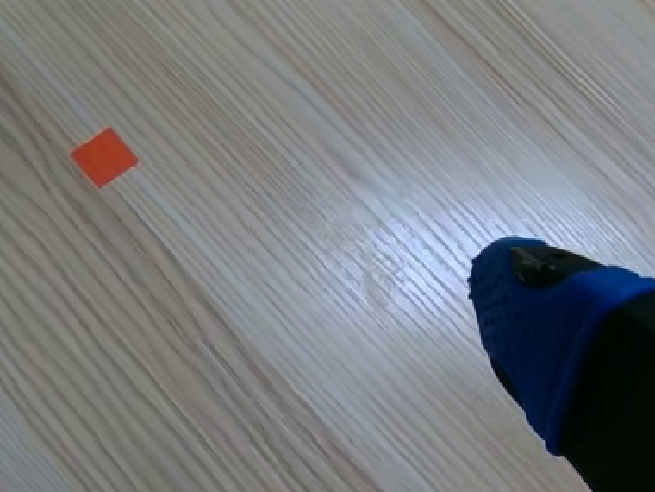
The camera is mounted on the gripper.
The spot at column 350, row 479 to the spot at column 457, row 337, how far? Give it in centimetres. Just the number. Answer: 7.2
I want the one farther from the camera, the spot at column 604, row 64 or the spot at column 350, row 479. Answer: spot at column 604, row 64
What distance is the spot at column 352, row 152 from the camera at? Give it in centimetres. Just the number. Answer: 29.2
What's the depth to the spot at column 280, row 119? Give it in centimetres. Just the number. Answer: 28.7
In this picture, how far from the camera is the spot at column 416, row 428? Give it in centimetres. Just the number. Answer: 27.2
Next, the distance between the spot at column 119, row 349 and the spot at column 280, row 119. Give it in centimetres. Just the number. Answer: 11.6
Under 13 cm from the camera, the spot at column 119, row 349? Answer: no
